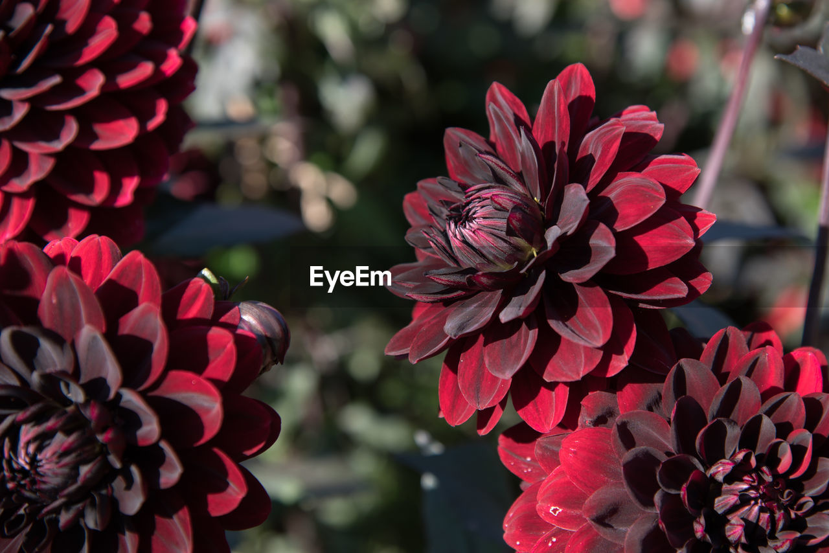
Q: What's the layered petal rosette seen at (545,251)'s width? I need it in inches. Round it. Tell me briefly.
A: Somewhere near 4 inches.
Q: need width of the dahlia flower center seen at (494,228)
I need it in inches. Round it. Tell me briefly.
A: About 1 inch.
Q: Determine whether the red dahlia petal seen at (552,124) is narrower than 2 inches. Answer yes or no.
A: Yes.
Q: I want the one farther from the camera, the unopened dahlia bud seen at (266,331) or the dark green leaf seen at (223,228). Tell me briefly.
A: The dark green leaf is the more distant one.
